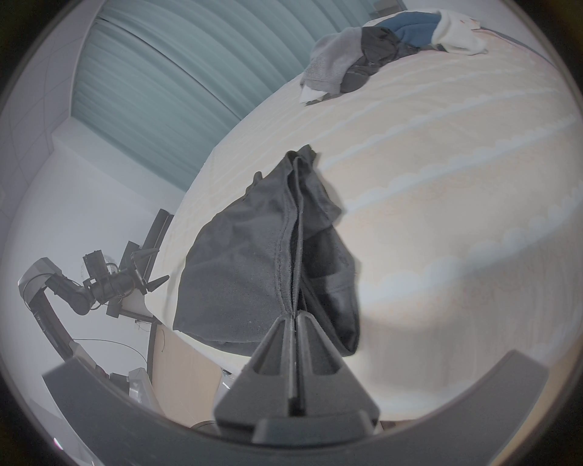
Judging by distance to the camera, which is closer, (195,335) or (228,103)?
(195,335)

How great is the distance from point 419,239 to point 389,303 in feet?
0.154

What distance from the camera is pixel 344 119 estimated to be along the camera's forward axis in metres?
0.200

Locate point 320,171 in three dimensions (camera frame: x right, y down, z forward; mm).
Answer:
(36, -75, 181)

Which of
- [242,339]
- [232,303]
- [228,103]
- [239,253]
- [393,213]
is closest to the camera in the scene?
[393,213]

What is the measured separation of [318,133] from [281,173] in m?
0.110

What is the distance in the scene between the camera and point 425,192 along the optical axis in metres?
0.095

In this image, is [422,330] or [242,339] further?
[242,339]

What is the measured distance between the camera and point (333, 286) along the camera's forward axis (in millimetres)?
103

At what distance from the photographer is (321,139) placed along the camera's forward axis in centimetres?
21.2

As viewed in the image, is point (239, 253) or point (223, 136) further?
point (223, 136)

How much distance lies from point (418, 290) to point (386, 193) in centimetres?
8.0

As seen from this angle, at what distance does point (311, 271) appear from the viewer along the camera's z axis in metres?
0.119

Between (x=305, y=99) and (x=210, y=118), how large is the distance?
5.238ft

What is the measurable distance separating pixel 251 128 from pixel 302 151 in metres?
0.581

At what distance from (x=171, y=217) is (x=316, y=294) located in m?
2.706

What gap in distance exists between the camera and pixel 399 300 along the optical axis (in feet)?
0.265

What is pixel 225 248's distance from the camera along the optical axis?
8.03 inches

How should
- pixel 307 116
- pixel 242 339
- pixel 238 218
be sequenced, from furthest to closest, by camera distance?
pixel 307 116, pixel 238 218, pixel 242 339

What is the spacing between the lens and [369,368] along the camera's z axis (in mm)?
72

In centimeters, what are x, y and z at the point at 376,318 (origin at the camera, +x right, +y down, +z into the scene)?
(5.4, 5.3, 8.4)

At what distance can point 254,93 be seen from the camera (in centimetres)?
112.8

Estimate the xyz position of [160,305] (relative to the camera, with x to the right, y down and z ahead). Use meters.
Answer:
(-0.418, 0.230, 0.386)
